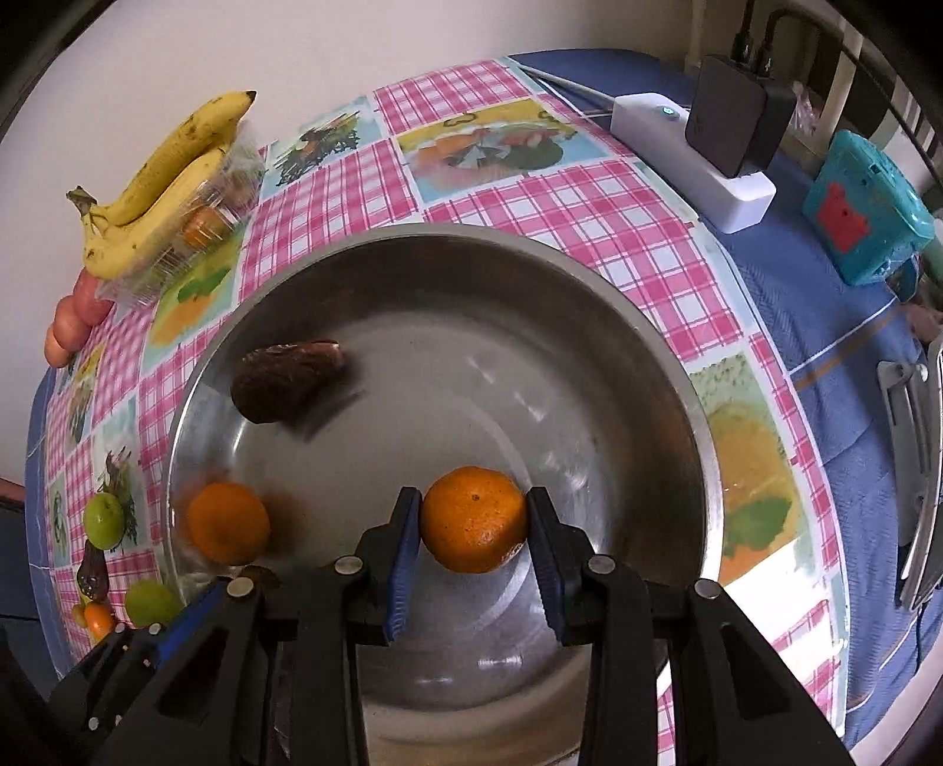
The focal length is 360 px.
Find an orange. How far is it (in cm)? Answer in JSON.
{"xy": [472, 519], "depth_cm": 10.7}
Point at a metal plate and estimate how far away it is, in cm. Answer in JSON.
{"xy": [493, 352], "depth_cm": 15.0}
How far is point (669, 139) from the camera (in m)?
0.147
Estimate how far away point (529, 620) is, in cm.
12.2
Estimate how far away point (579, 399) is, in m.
0.136
